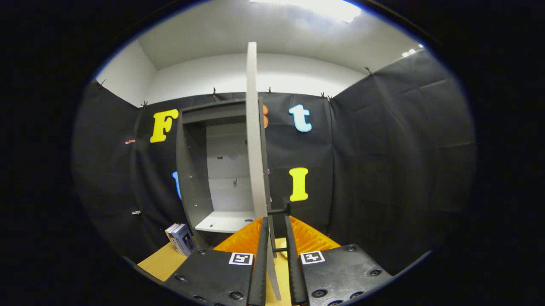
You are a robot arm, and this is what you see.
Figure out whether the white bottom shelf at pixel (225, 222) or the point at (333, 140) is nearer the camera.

white bottom shelf at pixel (225, 222)

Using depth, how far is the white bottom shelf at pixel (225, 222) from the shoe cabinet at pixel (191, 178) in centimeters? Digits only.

28.8

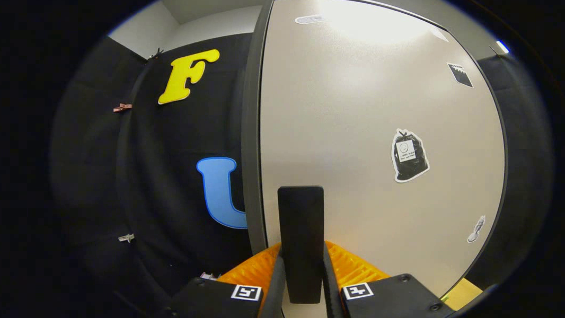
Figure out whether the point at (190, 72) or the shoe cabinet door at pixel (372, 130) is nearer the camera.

shoe cabinet door at pixel (372, 130)

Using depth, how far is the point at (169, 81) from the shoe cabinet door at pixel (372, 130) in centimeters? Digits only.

88.8

